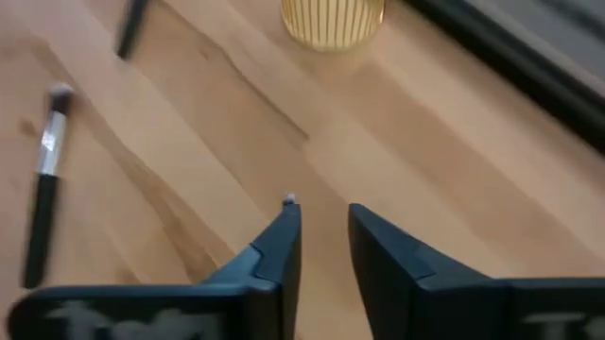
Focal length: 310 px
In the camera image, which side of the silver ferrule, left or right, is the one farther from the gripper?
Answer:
left
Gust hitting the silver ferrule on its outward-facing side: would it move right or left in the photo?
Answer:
right
